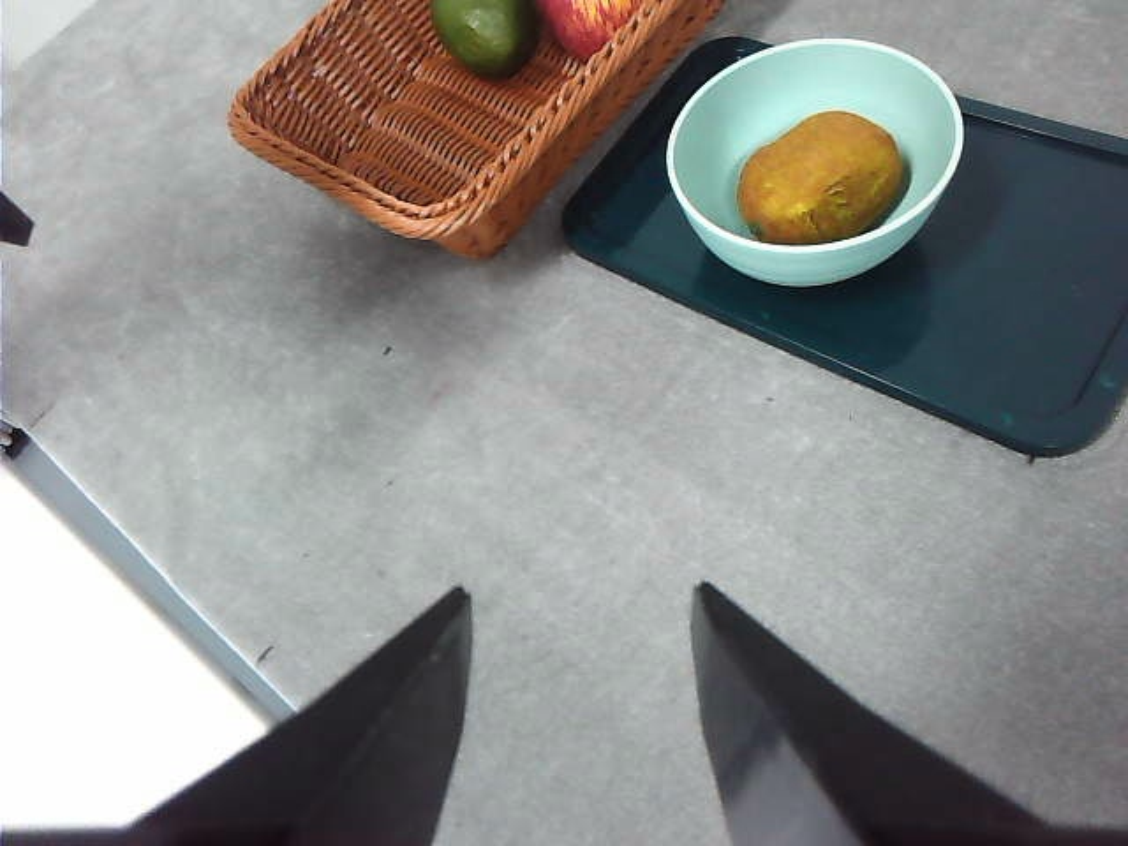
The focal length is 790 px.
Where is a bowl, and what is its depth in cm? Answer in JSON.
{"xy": [758, 97], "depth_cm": 37.8}
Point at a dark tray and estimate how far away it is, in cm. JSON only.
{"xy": [993, 325], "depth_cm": 33.8}
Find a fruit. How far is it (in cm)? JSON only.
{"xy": [823, 184], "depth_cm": 33.9}
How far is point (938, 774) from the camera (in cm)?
7.2
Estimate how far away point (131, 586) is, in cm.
39.0
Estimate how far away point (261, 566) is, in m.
0.373
